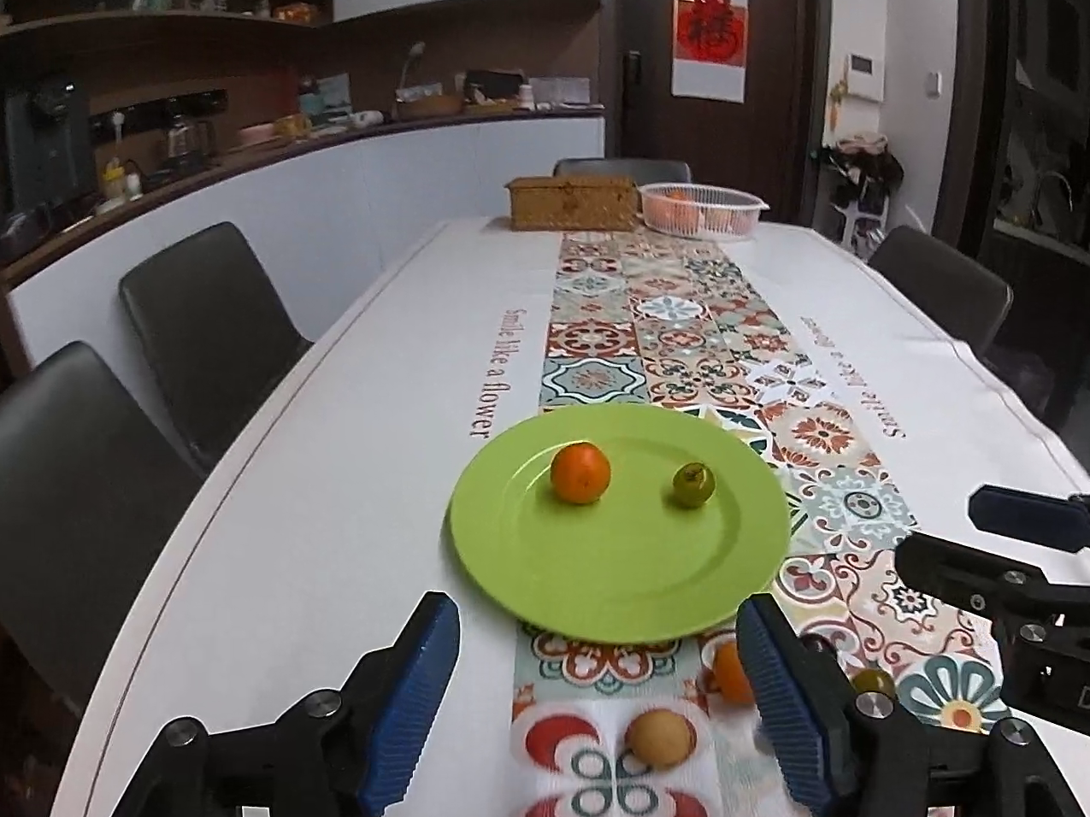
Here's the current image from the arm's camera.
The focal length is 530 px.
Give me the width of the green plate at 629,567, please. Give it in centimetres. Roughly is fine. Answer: 22 cm
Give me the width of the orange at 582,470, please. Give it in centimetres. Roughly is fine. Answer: 4 cm
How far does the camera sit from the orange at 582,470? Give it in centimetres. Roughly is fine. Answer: 34 cm
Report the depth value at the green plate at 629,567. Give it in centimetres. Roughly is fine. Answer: 32 cm
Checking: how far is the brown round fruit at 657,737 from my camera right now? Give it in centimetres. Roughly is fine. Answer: 21 cm
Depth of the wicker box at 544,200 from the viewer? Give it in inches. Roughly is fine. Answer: 37 in
